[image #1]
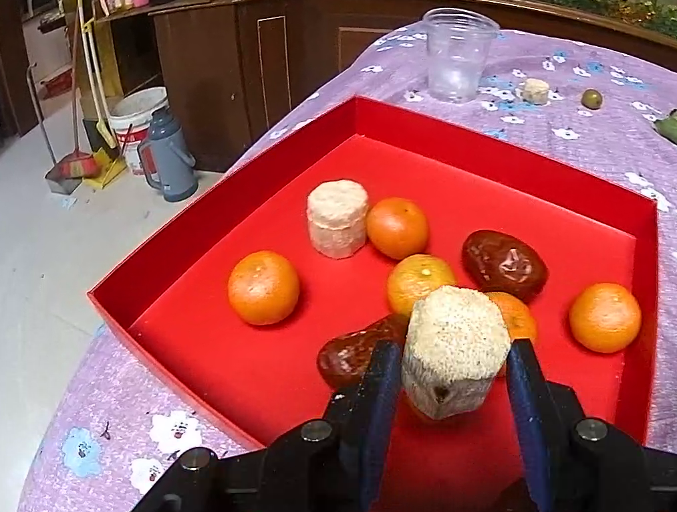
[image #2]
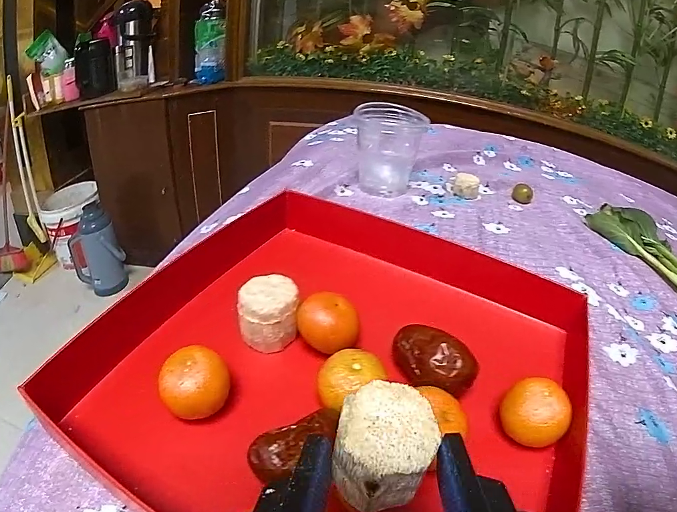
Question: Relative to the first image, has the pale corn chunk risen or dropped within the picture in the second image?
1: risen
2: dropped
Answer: 2

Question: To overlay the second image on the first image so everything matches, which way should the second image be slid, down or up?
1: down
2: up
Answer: 2

